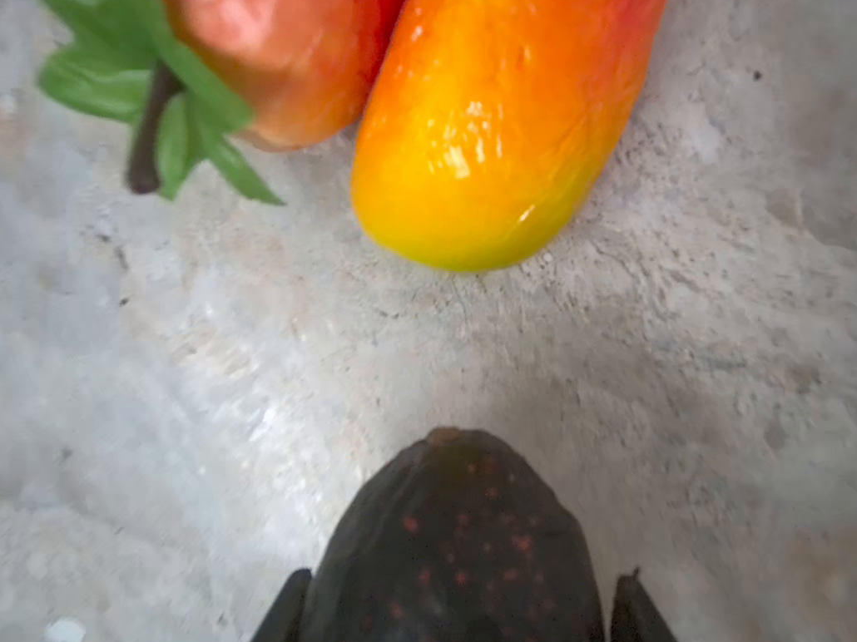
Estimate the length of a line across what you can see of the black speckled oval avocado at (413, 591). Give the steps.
Actual span ≈ 3.9 cm
Endpoints: (308, 591), (596, 591)
Apparent span = 596 - 308 = 288 px
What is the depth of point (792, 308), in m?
0.118
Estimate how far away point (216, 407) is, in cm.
12.6
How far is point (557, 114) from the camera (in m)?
0.086
